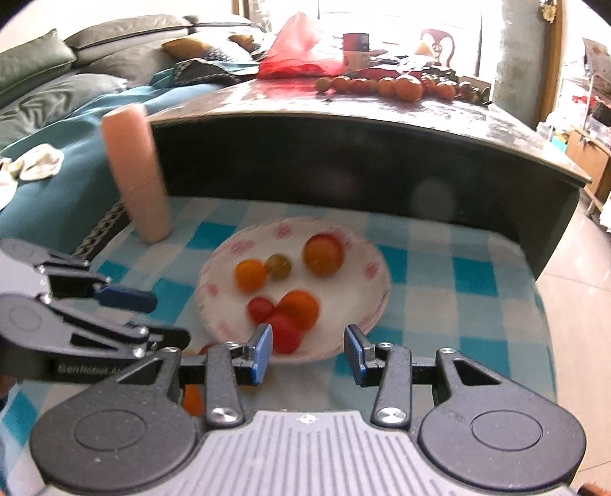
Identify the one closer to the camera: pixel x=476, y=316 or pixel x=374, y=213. Pixel x=476, y=316.
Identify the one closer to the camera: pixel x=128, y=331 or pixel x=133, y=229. Pixel x=128, y=331.
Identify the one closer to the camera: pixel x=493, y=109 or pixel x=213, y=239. Pixel x=213, y=239.
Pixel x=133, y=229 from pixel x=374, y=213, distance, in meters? 0.357 meters.
